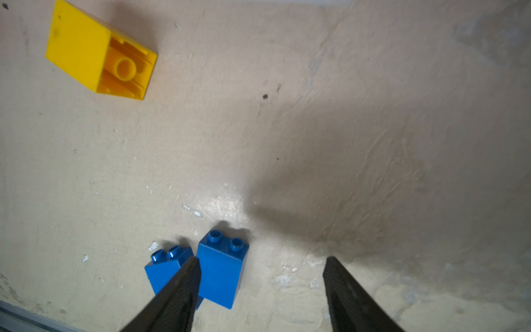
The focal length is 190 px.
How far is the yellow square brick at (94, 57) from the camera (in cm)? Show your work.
Actual size ~ 3.3 cm
Endpoints: (80, 83), (110, 30)
Size in pixels = sqrt((110 - 80)**2 + (83 - 30)**2) = 61 px
Distance from the camera = focal length * actual size / size in pixels = 190 * 3.3 / 61 = 10.3 cm
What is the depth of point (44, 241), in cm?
18.3
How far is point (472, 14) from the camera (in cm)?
8.8
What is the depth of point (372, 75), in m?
0.10
